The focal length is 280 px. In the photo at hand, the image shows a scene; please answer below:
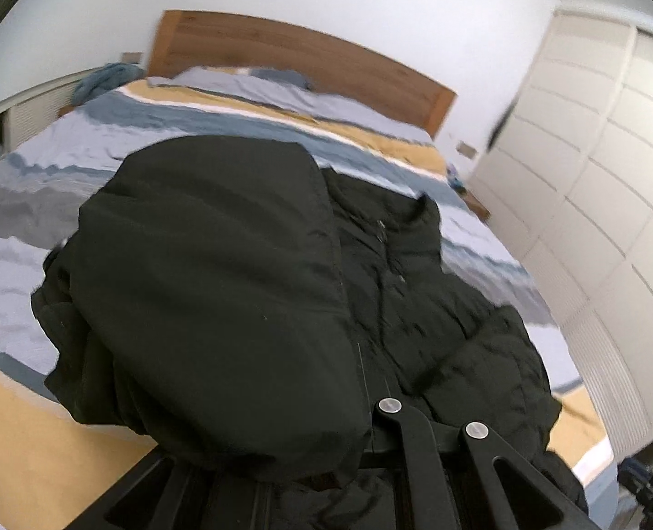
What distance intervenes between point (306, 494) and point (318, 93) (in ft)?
5.086

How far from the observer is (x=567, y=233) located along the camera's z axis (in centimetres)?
108.4

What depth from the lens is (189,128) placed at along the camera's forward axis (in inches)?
27.69

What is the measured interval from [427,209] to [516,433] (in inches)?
16.22

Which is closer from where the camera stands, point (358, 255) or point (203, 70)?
point (358, 255)

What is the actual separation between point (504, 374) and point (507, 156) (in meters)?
1.883

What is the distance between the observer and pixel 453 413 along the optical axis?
21.7cm

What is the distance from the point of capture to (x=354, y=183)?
2.018ft

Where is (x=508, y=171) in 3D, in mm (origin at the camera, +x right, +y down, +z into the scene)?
(1215, -644, 1529)

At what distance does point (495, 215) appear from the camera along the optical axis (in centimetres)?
161.7

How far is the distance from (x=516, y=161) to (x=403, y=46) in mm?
1026

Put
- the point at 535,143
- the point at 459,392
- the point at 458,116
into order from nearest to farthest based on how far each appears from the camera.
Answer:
the point at 459,392 → the point at 535,143 → the point at 458,116

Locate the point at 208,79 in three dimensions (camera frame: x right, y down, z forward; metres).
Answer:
(-0.579, -0.911, 1.069)

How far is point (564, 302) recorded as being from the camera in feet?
3.451

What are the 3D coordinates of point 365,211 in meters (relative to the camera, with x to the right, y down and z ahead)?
(0.067, -0.093, 0.478)

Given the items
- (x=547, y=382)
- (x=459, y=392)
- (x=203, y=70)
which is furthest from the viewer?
(x=203, y=70)

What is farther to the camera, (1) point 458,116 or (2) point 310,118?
(1) point 458,116

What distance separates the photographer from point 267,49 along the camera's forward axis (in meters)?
1.194

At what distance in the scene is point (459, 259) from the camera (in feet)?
2.059

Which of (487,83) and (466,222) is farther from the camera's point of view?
(487,83)

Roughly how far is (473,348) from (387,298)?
133 mm

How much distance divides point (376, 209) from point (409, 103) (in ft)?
4.458

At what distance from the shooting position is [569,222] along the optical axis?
1075mm
